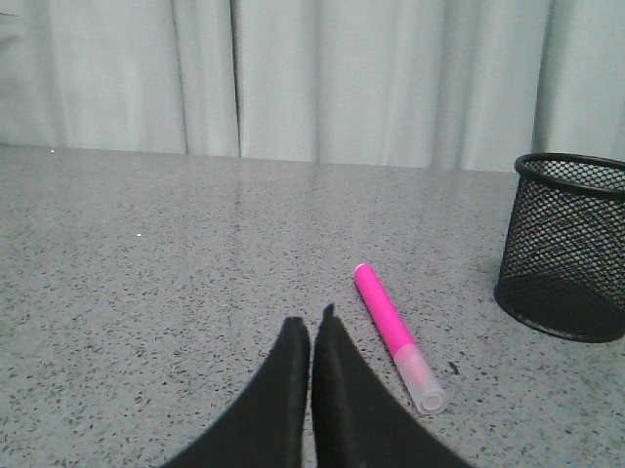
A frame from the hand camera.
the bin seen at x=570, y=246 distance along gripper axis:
160 millimeters
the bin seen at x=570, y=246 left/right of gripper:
right
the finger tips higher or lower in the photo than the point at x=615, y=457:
higher
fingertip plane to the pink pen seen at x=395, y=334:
130 millimeters
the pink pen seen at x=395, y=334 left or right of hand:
right
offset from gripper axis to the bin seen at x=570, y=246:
153 millimeters right, then 45 millimeters down
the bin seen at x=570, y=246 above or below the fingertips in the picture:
above
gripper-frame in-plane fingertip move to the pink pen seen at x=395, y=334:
48 millimeters right, then 85 millimeters down
